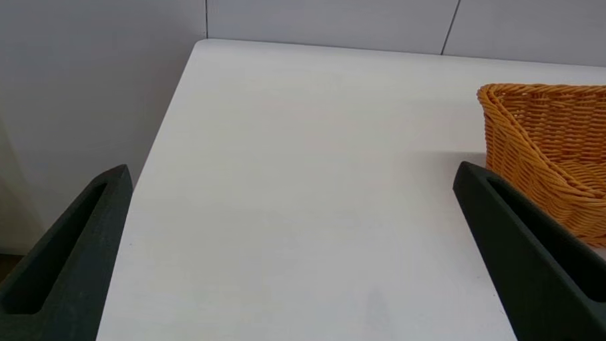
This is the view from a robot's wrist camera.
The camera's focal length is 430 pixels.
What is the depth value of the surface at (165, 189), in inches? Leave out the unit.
16.4
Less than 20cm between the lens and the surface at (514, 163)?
no
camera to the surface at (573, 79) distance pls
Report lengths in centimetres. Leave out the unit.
74.7
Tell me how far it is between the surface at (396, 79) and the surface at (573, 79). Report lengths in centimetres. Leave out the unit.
31.0
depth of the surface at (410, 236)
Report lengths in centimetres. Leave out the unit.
41.0
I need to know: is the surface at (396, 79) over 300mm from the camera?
yes
